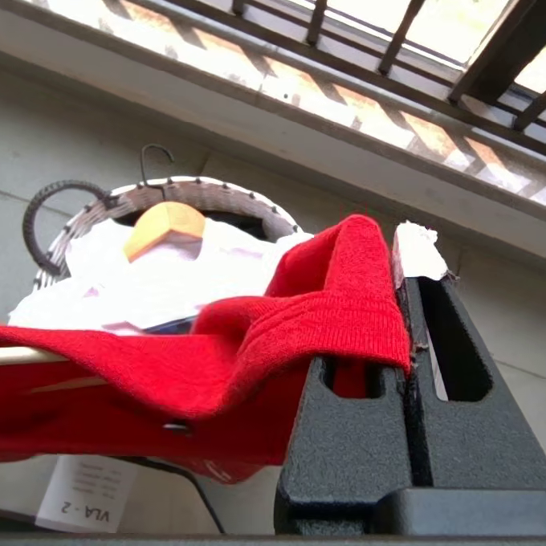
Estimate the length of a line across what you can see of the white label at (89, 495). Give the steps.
True size ≈ 10.2 cm
Edges: (49, 482), (123, 507)
Apparent size = √((123 − 49)² + (507 − 482)²) = 78 px
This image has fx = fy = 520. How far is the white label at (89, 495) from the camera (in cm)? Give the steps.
Depth = focal length × true size / apparent size = 520 × 10.2 / 78 = 68.0 cm
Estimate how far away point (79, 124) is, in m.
1.086
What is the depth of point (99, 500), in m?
0.678
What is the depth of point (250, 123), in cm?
98.2
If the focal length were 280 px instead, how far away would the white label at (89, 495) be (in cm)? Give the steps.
Depth = focal length × true size / apparent size = 280 × 10.2 / 78 = 36.6 cm
